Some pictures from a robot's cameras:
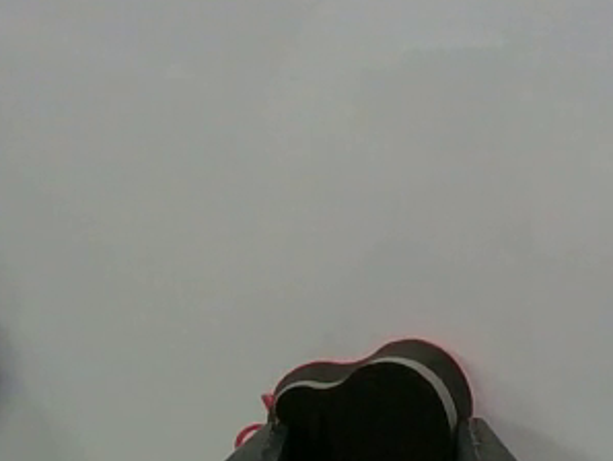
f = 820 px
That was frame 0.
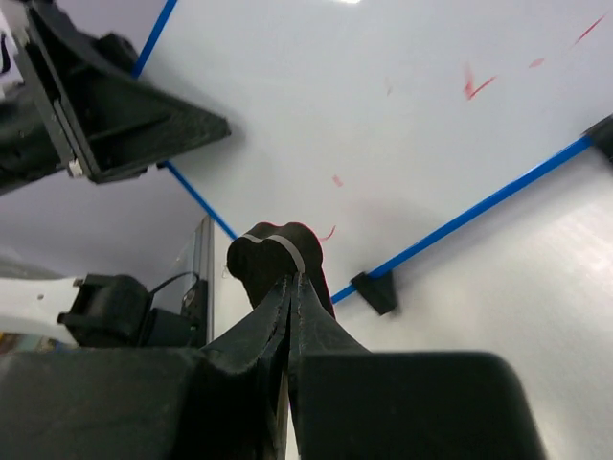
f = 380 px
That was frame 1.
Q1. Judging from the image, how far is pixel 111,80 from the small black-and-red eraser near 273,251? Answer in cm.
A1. 15.5

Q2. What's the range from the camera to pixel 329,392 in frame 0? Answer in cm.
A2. 14.5

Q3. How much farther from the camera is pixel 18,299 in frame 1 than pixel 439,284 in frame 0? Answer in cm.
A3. 25.2

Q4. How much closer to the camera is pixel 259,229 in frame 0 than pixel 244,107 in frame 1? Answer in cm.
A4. 7.8

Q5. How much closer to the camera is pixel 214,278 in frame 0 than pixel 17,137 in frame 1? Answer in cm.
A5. 7.5

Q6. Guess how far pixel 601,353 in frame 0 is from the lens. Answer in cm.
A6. 15.1

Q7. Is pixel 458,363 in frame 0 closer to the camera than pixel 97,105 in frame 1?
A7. yes

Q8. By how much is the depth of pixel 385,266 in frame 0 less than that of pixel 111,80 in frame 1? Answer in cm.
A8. 6.1

